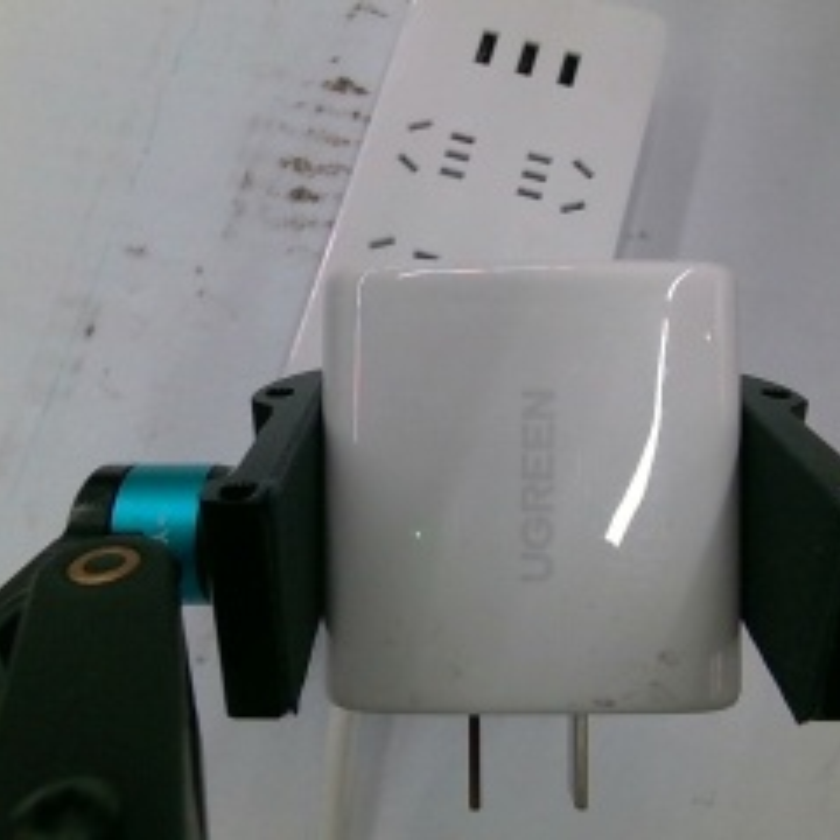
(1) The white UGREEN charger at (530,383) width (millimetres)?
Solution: The width of the white UGREEN charger at (530,383) is 42 mm.
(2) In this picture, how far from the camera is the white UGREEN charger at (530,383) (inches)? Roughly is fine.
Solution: Seen from the camera, the white UGREEN charger at (530,383) lies at a depth of 3 in.
